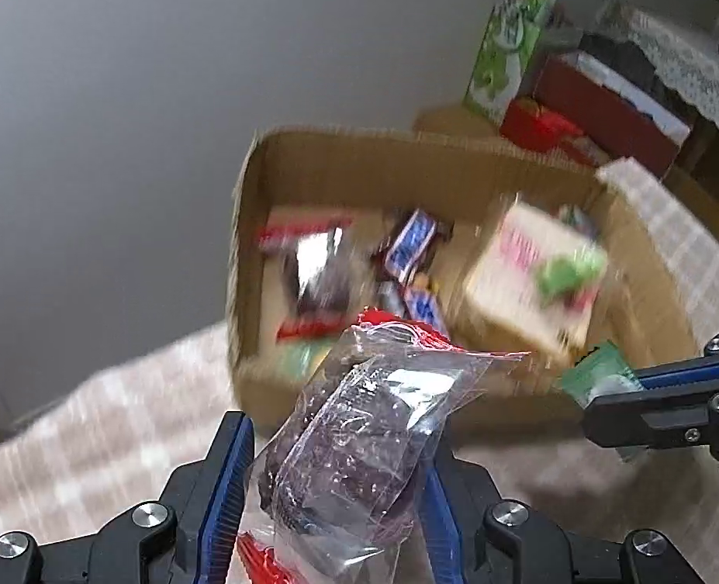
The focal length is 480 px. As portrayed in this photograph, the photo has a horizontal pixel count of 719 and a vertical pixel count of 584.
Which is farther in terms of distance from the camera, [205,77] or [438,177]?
[205,77]

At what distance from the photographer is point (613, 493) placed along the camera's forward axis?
233 millimetres

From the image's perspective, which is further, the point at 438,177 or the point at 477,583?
the point at 438,177

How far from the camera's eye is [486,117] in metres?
0.939

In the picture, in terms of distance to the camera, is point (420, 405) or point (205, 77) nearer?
point (420, 405)

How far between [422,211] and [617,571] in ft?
0.929

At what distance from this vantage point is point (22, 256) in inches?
21.49

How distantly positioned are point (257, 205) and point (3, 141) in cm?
39.5

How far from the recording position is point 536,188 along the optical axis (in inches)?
12.74

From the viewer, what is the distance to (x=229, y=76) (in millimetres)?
581

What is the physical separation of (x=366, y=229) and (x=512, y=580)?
0.266 meters

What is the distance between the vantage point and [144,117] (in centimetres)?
54.2

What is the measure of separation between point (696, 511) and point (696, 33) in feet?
5.057

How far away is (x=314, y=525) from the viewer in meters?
0.103

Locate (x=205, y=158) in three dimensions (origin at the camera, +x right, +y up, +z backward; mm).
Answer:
(-225, 198, -660)

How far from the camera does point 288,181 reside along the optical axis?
30.2cm

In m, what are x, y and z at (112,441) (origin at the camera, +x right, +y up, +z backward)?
(-0.120, -0.073, -0.203)

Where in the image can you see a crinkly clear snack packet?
[363, 453]
